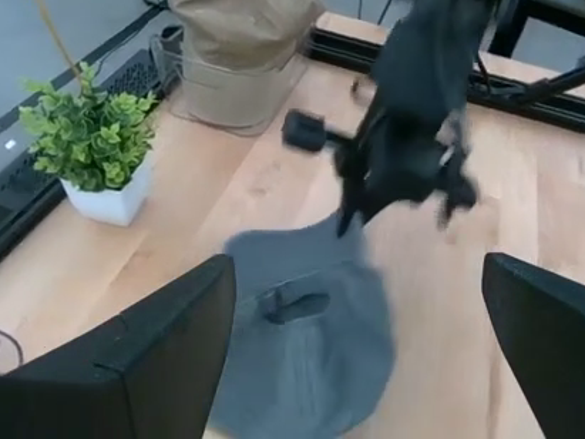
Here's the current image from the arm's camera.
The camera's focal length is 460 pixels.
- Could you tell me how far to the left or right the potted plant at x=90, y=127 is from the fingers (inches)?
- 8.3 in left.
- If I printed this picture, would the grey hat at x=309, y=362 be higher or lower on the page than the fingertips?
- The grey hat at x=309, y=362 is lower in the picture.
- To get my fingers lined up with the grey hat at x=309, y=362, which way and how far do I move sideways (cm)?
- Around 1.2 cm left.
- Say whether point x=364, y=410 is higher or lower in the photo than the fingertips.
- In the photo, point x=364, y=410 appears lower than the fingertips.
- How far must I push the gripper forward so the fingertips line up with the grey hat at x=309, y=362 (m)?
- 0.223 m along the approach axis.
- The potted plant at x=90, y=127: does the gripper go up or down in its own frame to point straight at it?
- It's down.
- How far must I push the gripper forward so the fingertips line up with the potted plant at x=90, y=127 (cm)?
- Around 31.1 cm forward.
